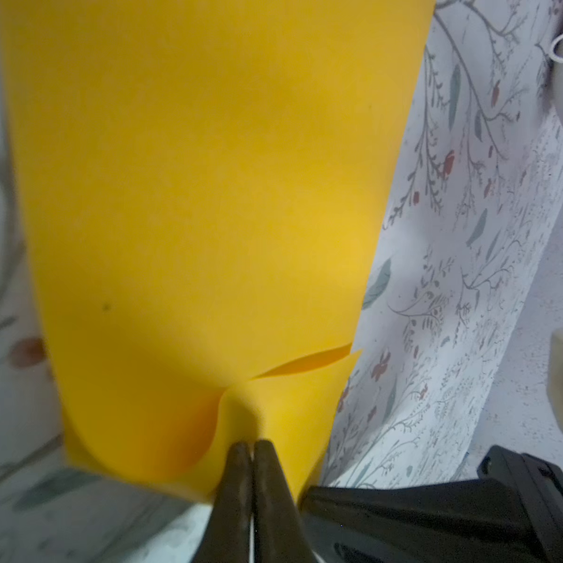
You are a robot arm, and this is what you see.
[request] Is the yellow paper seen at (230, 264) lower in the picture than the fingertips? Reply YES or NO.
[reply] NO.
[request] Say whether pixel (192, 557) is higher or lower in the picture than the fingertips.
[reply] Lower.
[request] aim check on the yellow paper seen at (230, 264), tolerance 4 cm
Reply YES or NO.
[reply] NO.
